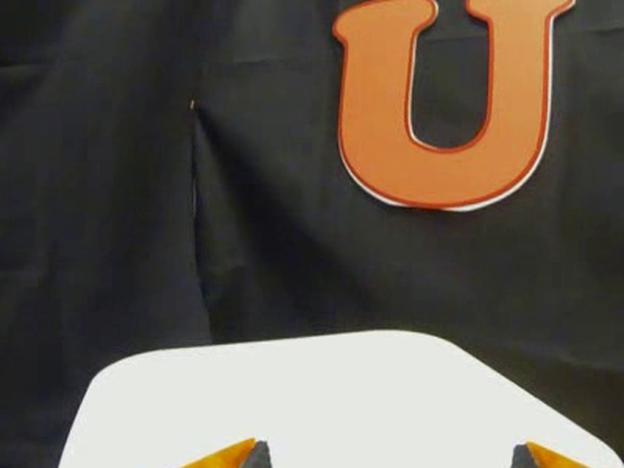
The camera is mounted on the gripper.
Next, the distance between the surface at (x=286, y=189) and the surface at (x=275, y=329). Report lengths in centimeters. 24 cm.
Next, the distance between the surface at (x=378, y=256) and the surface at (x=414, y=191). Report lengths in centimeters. 10 cm.
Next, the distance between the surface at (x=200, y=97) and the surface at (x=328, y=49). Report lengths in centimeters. 27 cm.
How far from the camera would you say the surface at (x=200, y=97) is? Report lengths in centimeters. 79 cm.
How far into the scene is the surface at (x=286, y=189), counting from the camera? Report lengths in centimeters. 67 cm.
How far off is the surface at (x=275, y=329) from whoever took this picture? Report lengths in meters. 0.73 m.
